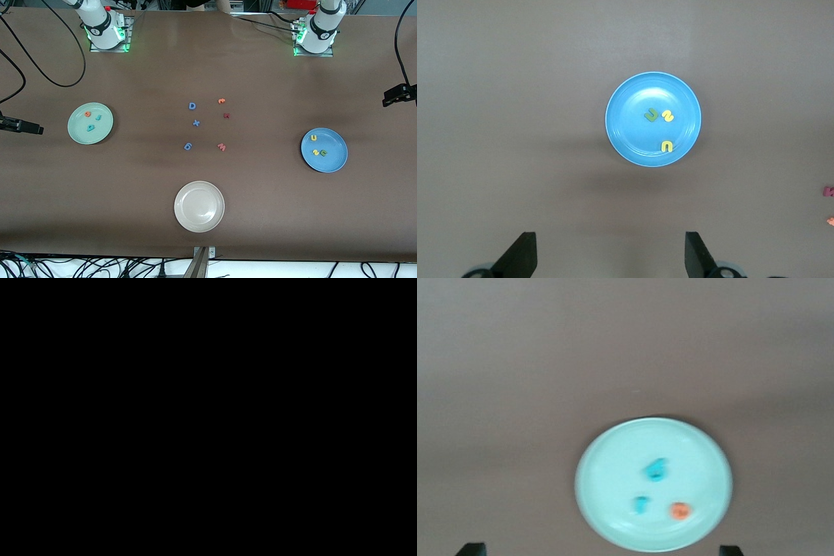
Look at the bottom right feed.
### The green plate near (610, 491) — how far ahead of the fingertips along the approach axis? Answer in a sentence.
Projected onto the approach axis, the distance from the fingertips to the green plate near (610, 491) comes to 37.0 cm.

